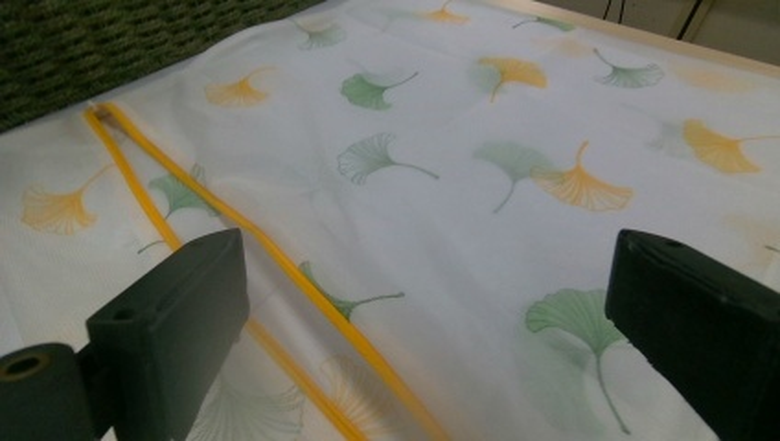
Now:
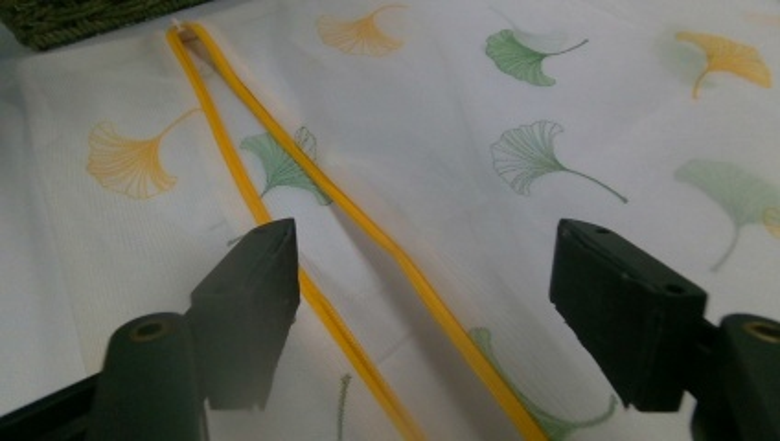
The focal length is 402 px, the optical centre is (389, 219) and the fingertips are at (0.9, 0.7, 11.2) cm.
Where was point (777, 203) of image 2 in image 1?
[541, 162]
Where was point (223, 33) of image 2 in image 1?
[132, 107]
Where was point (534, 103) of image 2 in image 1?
[374, 122]
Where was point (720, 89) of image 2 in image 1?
[510, 93]
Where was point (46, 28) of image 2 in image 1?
out of view
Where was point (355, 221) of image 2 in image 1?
[236, 222]
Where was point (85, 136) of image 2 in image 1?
[20, 197]
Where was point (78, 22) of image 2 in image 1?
[8, 115]
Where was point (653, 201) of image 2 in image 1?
[457, 174]
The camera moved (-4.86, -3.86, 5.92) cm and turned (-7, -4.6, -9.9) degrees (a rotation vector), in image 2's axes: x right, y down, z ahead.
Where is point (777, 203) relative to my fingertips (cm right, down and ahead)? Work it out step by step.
Match in image 1: (541, 162)
Lens distortion: small
With the camera's turn undone = (541, 162) rotated by (7, 4.6, 9.9) degrees = (595, 140)
Parallax in x = 595 − 777 = -182 px
Pixels from centre = 595 − 389 = 206 px
Depth = (focal length × move right − pixels from centre × move ahead) / parallax = (402 × (-4.86) − 206 × 5.92) / (-182) = (-1953.72 − 1219.52) / (-182) = -3173.24 / (-182) = 17.4 cm
Right of the camera ≈ 17.0 cm
Down from the camera ≈ -0.7 cm
Offset = (right, down, depth) − fingertips = (17.0, -0.7, 17.4) − (0.9, 0.7, 11.2) = (16.1, -1.4, 6.2) cm
Is that point where the fingertips would close? no
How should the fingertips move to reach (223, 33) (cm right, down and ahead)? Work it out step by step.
Match in image 1: (132, 107)
Lens distortion: small
With the camera's turn undone = (132, 107) rotated by (7, 4.6, 9.9) degrees = (191, 18)
Parallax in x = 191 − 223 = -32 px
Pixels from centre = 191 − 389 = -198 px
Depth = (focal length × move right − pixels from centre × move ahead) / parallax = (402 × (-4.86) − (-198) × 5.92) / (-32) = (-1953.72 − (-1172.16)) / (-32) = -781.56 / (-32) = 24.4 cm
Right of the camera ≈ -10.2 cm
Down from the camera ≈ -11.4 cm
Offset = (right, down, depth) − fingertips = (-10.2, -11.4, 24.4) − (0.9, 0.7, 11.2) = (-11.1, -12.1, 13.2) cm
Is that point where the fingertips would close? no
